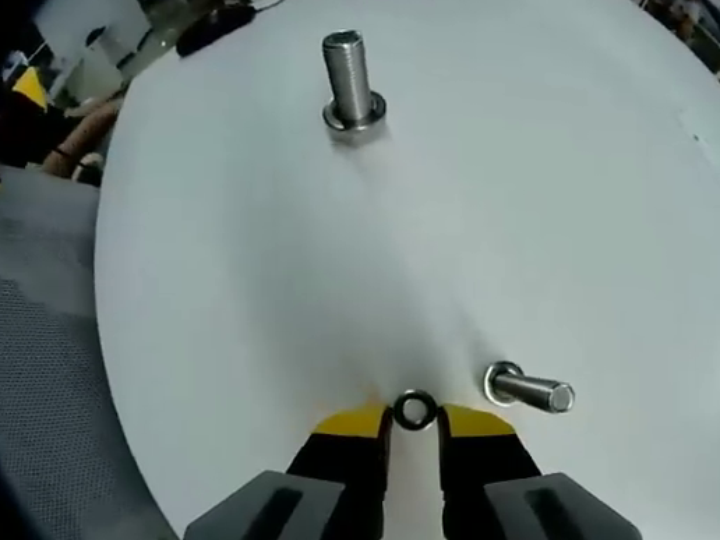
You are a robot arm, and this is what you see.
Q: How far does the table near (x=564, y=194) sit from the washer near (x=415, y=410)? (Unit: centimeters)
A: around 14.1 cm
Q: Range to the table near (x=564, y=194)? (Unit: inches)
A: around 5.3 in
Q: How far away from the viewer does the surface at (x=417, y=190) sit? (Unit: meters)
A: around 0.146 m
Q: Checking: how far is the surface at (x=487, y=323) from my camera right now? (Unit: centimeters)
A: around 12.3 cm
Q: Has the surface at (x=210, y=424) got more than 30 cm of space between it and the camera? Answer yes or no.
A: no
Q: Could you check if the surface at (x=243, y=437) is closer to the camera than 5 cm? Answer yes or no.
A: no
